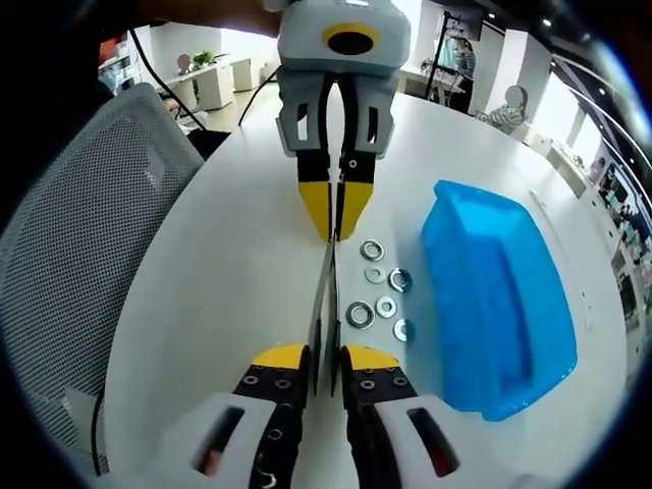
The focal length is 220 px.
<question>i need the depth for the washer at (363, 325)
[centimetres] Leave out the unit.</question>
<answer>13.2</answer>
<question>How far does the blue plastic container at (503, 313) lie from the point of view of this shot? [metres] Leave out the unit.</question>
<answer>0.135</answer>
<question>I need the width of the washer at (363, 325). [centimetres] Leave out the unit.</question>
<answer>1.9</answer>
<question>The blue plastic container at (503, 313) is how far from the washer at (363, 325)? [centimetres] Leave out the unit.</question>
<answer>13.1</answer>
